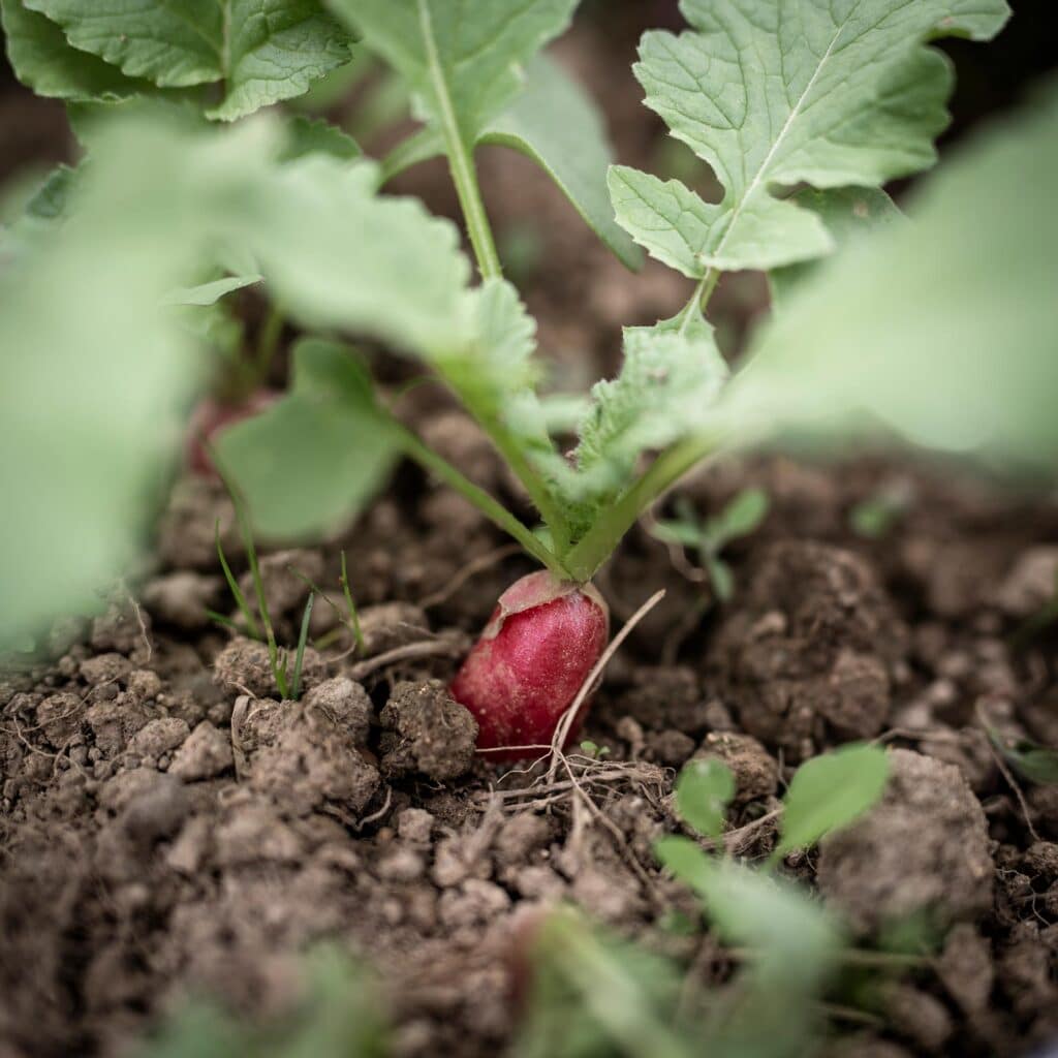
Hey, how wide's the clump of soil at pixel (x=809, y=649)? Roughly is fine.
4cm
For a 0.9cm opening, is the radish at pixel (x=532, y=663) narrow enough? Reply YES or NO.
NO
